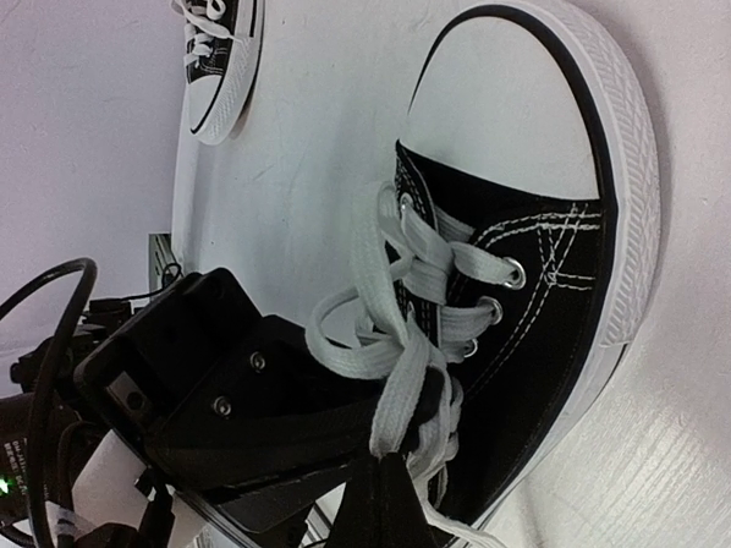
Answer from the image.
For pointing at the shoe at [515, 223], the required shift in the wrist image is up.
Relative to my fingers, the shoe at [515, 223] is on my right.
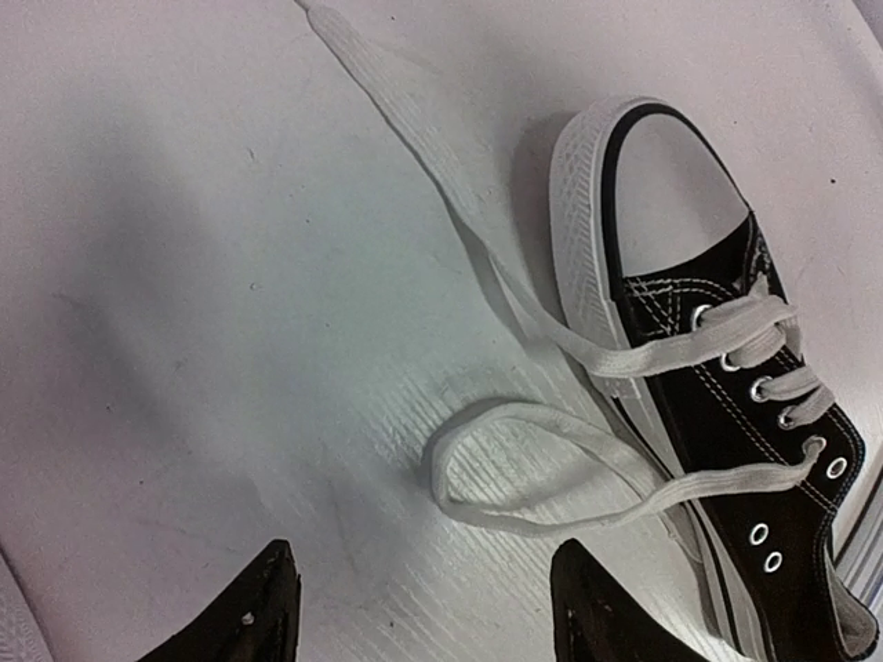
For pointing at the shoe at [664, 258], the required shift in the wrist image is up.
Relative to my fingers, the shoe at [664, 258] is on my right.
